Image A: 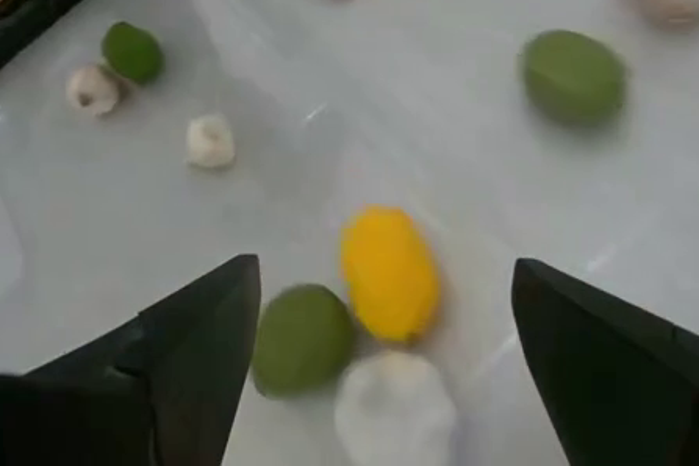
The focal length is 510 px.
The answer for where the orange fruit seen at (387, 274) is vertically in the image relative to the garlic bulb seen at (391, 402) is up.
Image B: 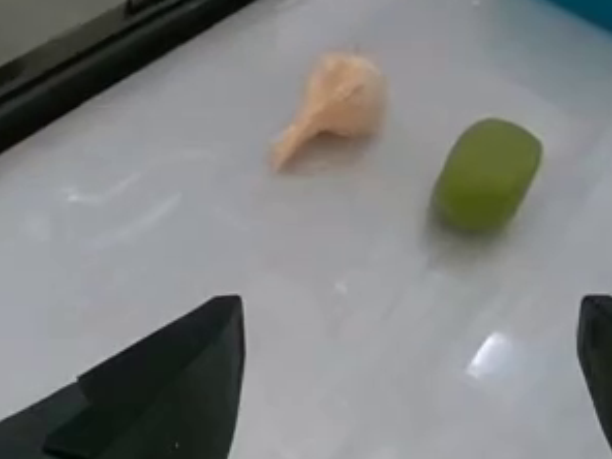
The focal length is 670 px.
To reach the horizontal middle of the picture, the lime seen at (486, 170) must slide left.
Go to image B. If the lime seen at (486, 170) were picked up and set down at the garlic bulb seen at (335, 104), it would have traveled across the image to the left.
